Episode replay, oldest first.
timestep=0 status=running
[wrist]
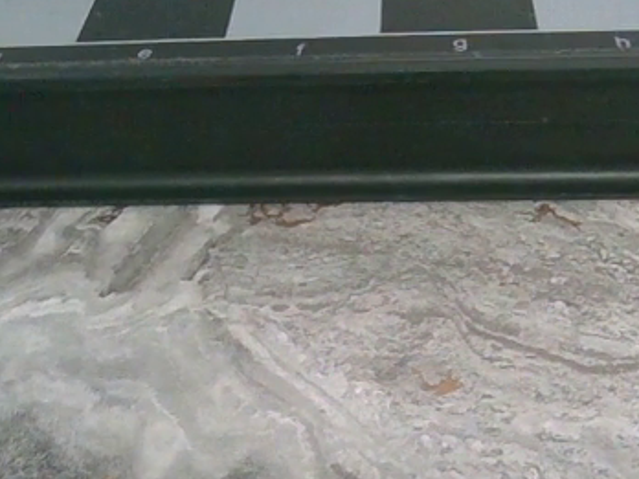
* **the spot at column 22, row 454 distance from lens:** 17 cm
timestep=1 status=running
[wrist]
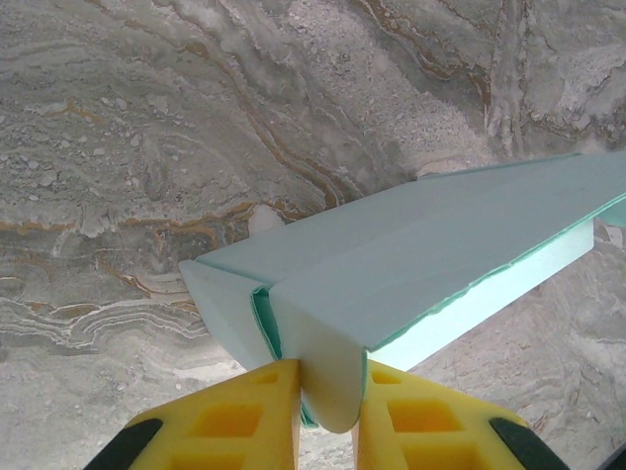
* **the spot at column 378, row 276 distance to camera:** 10 cm
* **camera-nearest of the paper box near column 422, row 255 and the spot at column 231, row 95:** the paper box near column 422, row 255
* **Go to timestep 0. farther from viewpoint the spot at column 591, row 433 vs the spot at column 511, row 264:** the spot at column 511, row 264
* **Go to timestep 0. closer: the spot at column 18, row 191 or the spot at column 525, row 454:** the spot at column 525, row 454
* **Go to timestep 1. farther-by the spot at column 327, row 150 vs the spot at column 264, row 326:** 11 cm
